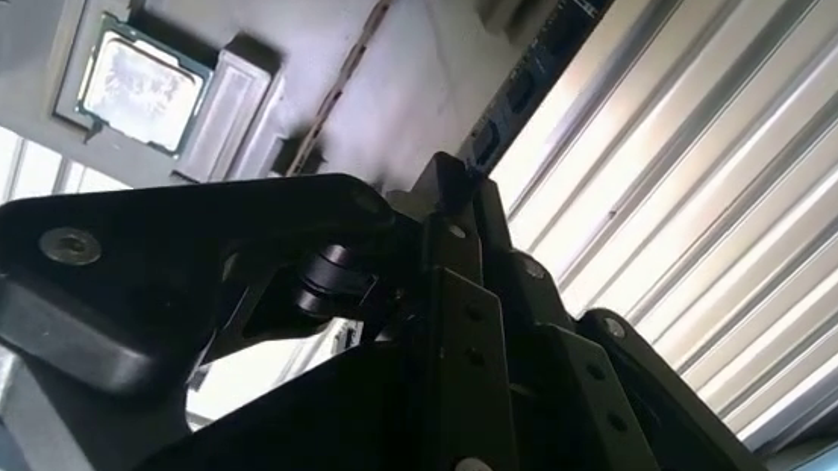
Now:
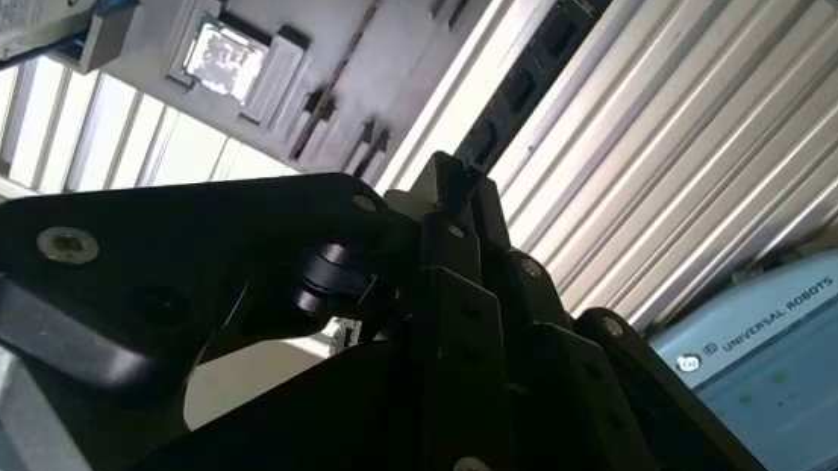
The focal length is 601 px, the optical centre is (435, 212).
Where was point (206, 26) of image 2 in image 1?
[109, 36]
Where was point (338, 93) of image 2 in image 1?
[327, 138]
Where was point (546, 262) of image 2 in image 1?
hidden
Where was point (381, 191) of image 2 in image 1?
hidden
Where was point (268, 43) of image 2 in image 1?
[212, 63]
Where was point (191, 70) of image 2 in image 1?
[90, 106]
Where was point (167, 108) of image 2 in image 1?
[69, 162]
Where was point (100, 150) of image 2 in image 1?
out of view
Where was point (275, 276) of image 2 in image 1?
on the gripper
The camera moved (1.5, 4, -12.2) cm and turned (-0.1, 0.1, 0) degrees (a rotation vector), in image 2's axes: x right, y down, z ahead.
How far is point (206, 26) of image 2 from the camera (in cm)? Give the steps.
Same point in image 1: (109, 36)
Lens distortion: small
Without the rotation = (109, 36) rotated by (0.1, -0.1, 0) degrees = (107, 35)
Parallax in x = 107 - 206 = -99 px
Pixels from centre = 107 - 435 = -328 px
Depth = (focal length × move right - pixels from centre × move ahead) / parallax = (601 × 1.5 - (-328) × (-12.2)) / (-99) = (901.5 - 4001.6) / (-99) = -3100.1 / (-99) = 31.3 cm
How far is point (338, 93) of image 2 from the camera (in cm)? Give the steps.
Same point in image 1: (327, 138)
Lens distortion: small
Without the rotation = (327, 138) rotated by (0.1, -0.1, 0) degrees = (326, 137)
Parallax in y = 137 - 93 = 44 px
Pixels from centre = 137 - 212 = -75 px
Depth = (focal length × move down - pixels from centre × move ahead) / parallax = (601 × 4 - (-75) × (-12.2)) / 44 = (2404 - 915) / 44 = 1489 / 44 = 33.8 cm
